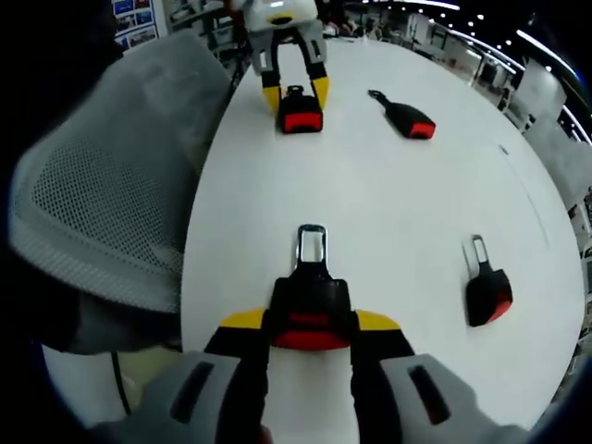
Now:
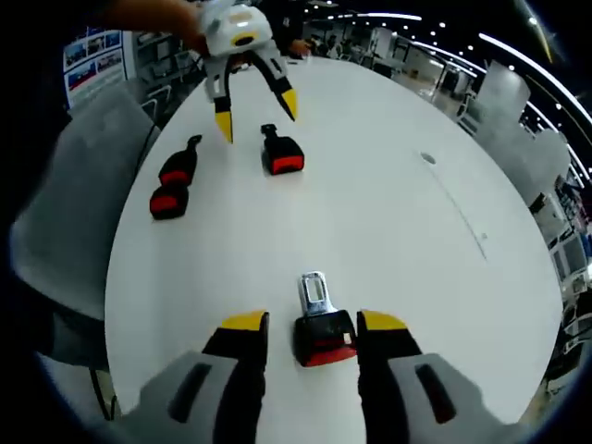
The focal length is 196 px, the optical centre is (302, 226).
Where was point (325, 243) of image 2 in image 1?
[470, 213]
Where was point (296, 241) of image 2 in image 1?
[452, 208]
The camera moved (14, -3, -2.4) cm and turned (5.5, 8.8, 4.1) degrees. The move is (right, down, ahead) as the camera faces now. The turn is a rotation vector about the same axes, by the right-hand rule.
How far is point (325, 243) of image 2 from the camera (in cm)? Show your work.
In image 1: (470, 213)
Lens distortion: too large to triangulate
Depth by eye ≈ 21.6 cm
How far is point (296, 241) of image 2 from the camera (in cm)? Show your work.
In image 1: (452, 208)
Lens distortion: too large to triangulate
Depth by eye ≈ 21.5 cm
